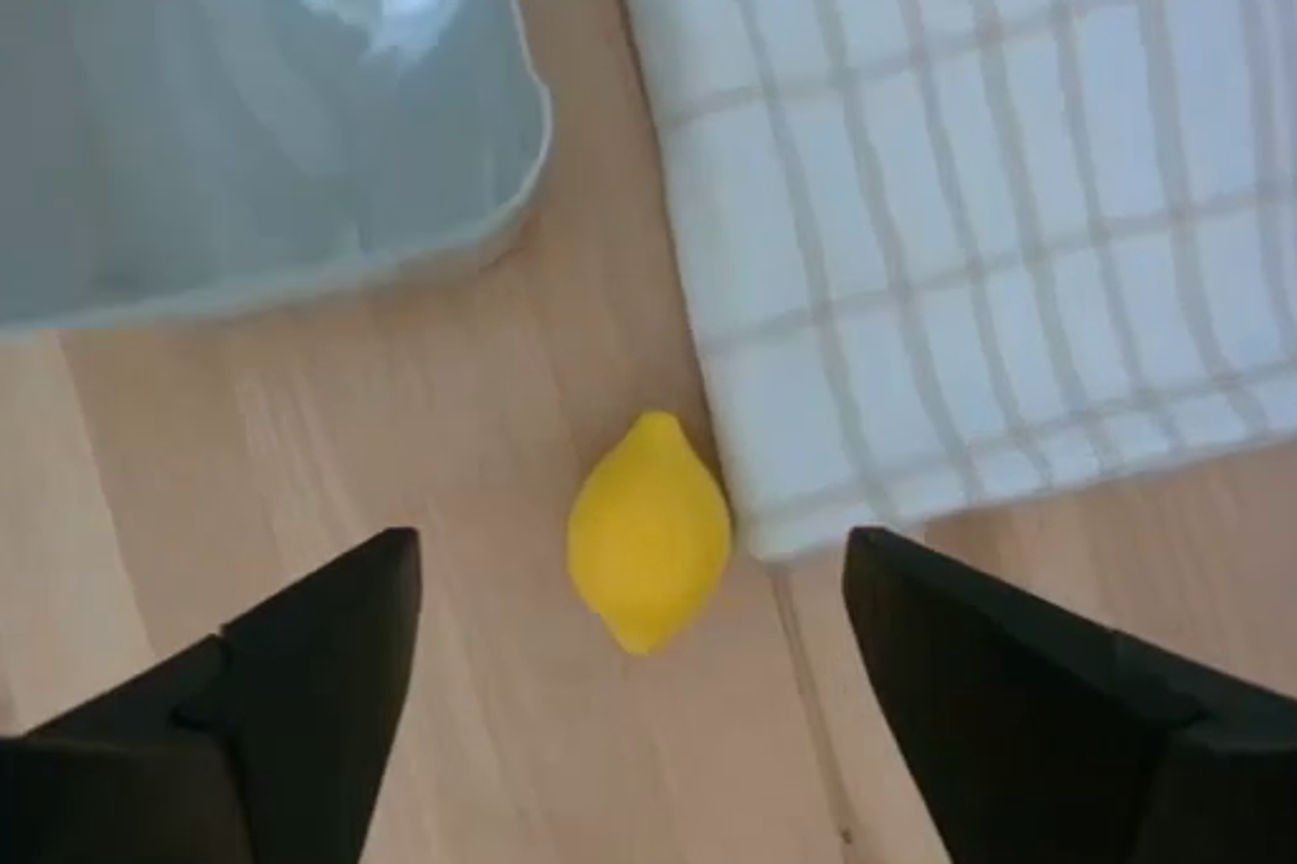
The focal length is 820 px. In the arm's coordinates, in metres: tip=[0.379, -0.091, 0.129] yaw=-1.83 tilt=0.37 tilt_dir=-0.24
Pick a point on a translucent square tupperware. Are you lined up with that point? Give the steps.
Translucent square tupperware: at (173, 140)
Where the gripper would land: (611, 509)
Offset right in the image ≈ -0.124 m
Offset up in the image ≈ 0.106 m
Image right, in the arm's axes = (cos(yaw), sin(yaw)) = (cos(-1.83), sin(-1.83)) = (-0.256, -0.967)
Image up, in the arm's axes = (-sin(yaw), cos(yaw)) = (0.967, -0.256)
Move = offset right × image right + offset up × image up = -0.124 × (-0.256, -0.967) + 0.106 × (0.967, -0.256) = (0.134, 0.093) m
Target = tip + move = (0.379, -0.091) + (0.134, 0.093) = (0.513, 0.002) m
Distance to move = √(0.134² + 0.093²) = 0.163 m
Lined up (within 0.02 m)? 0.163 ≥ 0.02, so no
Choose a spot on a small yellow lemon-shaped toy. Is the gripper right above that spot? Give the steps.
Small yellow lemon-shaped toy: at (647, 538)
Where the gripper would land: (611, 509)
Offset right in the image ≈ 0.009 m
Offset up in the image ≈ -0.008 m
Image right, in the arm's axes = (cos(yaw), sin(yaw)) = (cos(-1.83), sin(-1.83)) = (-0.256, -0.967)
Image up, in the arm's axes = (-sin(yaw), cos(yaw)) = (0.967, -0.256)
Move = offset right × image right + offset up × image up = 0.009 × (-0.256, -0.967) + (-0.008) × (0.967, -0.256) = (-0.010, -0.007) m
Target = tip + move = (0.379, -0.091) + (-0.010, -0.007) = (0.369, -0.098) m
Distance to move = √((-0.010)² + (-0.007)²) = 0.012 m
Lined up (within 0.02 m)? 0.012 < 0.02, so yes
